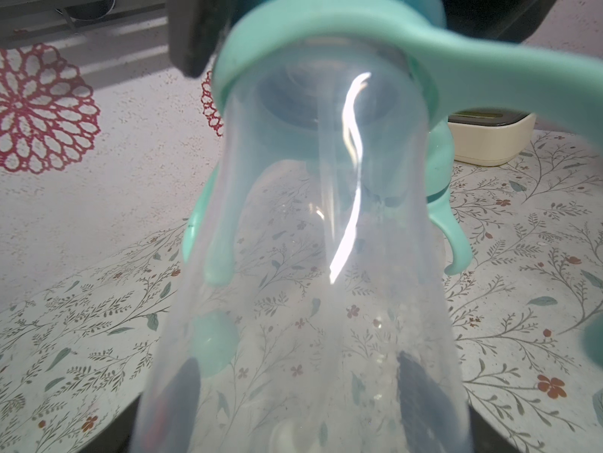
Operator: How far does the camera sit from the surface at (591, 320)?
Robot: ~0.232 metres
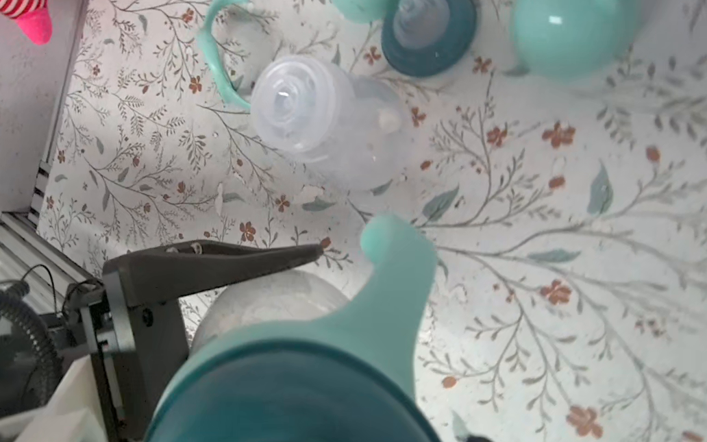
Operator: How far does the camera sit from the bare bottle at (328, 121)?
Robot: ~0.259 metres
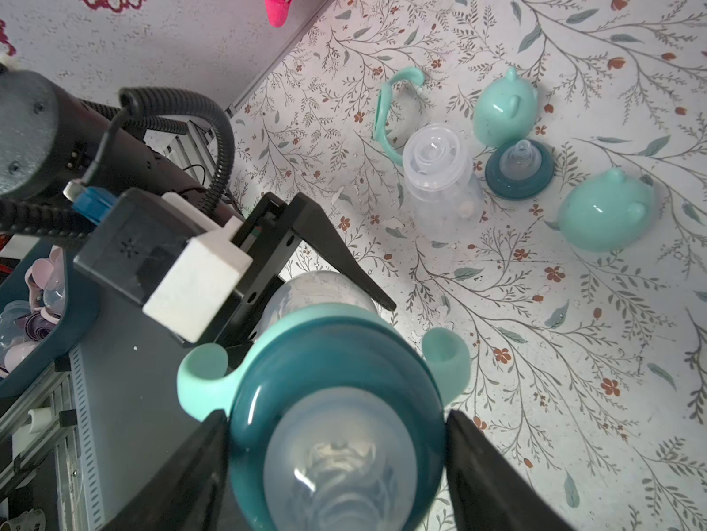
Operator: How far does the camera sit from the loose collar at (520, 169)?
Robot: ~0.331 metres
